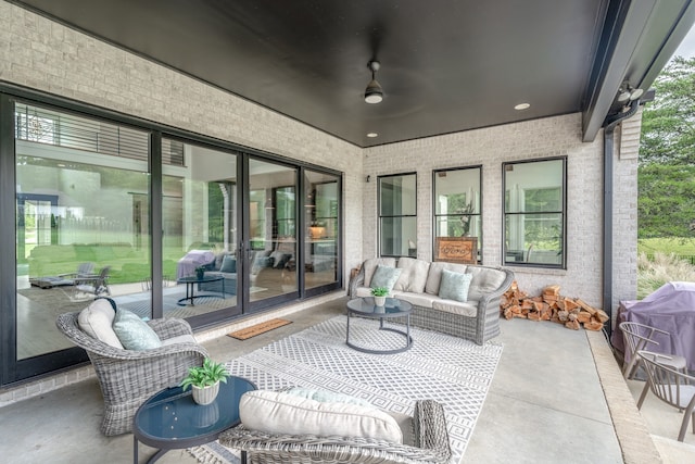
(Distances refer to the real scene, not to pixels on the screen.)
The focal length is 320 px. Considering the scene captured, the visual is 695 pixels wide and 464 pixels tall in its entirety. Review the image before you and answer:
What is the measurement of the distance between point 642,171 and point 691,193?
47.7 inches

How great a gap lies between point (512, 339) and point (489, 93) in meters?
3.52

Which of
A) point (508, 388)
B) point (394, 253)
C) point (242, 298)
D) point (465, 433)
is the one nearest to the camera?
point (465, 433)

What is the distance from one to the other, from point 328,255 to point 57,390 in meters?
4.61

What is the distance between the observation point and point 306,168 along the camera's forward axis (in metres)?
6.17

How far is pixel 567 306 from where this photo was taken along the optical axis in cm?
504

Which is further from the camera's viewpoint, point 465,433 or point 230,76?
point 230,76

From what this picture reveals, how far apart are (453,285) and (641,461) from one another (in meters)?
2.64

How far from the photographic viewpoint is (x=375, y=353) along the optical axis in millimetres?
3748

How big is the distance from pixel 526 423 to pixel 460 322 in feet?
6.03

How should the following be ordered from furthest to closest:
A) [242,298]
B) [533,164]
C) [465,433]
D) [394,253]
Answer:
[394,253], [533,164], [242,298], [465,433]

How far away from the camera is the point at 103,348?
83.5 inches

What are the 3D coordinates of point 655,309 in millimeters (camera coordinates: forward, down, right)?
(4051, 988, 3944)

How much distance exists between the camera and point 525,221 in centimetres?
584

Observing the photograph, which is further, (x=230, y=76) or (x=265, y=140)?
(x=265, y=140)

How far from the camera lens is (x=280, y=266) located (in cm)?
573

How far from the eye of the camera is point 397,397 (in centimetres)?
281

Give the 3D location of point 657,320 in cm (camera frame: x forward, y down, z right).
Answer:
(401, 112, 393)

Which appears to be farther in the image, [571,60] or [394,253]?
[394,253]

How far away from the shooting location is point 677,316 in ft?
12.7

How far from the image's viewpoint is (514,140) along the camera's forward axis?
5.85m

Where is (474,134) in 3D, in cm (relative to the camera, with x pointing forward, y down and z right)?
(624, -193, 250)

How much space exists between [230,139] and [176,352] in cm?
318
